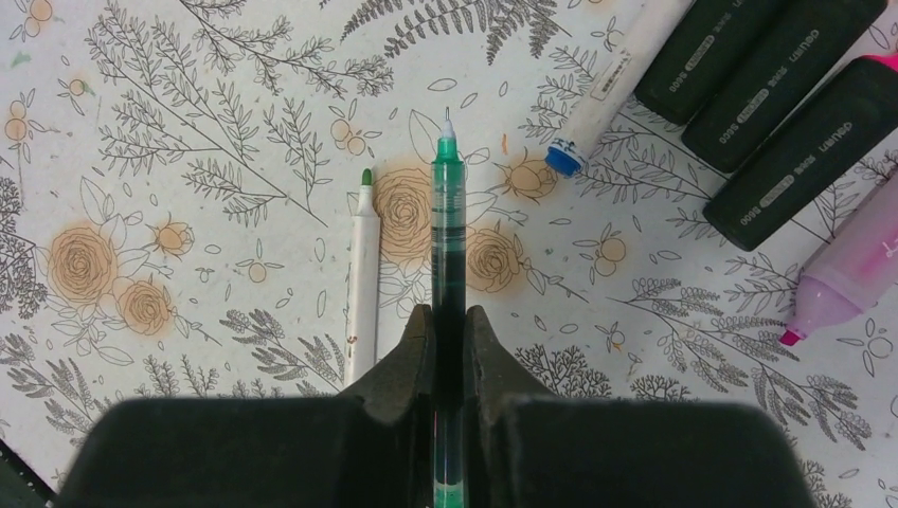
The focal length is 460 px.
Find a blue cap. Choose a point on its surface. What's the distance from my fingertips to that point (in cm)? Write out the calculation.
Where the fingertips would meet: pixel (450, 315), depth ≈ 14.9 cm
Blue cap: pixel (562, 163), depth ≈ 17.9 cm
Ahead = object depth − fingertip depth = 17.9 − 14.9 = 3.0 cm
Right of the fingertips ≈ 4.4 cm
Down from the fingertips ≈ -5.6 cm
Distance = √(ahead² + right² + down²) = √(3.0² + 4.4² + (-5.6)²) = 7.7 cm
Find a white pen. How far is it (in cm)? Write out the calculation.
Pixel: (615, 82)
Edge pixels: (599, 69), (632, 90)
Apparent size = √((632 − 599)² + (90 − 69)²) = 39 px
True size ≈ 1.5 cm
Distance = focal length × true size ÷ apparent size = 460 × 1.5 ÷ 39 = 17.7 cm
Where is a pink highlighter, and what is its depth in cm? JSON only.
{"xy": [849, 275], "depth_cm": 16.3}
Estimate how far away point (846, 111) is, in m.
0.159
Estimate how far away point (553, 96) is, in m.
0.189
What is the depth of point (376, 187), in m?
0.203
